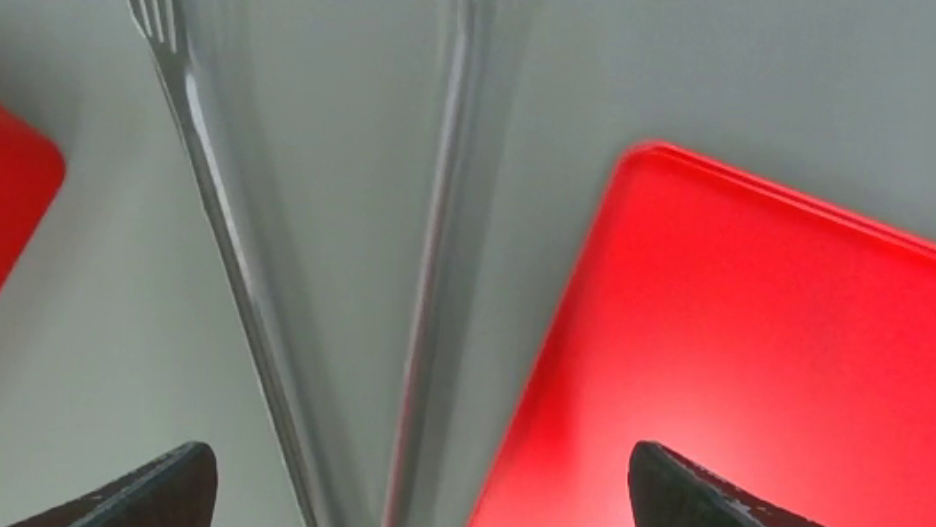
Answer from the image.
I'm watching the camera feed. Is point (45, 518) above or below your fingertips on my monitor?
Below
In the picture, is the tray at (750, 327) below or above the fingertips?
Above
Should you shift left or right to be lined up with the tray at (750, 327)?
Right
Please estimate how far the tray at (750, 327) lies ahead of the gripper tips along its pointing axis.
8.6 cm
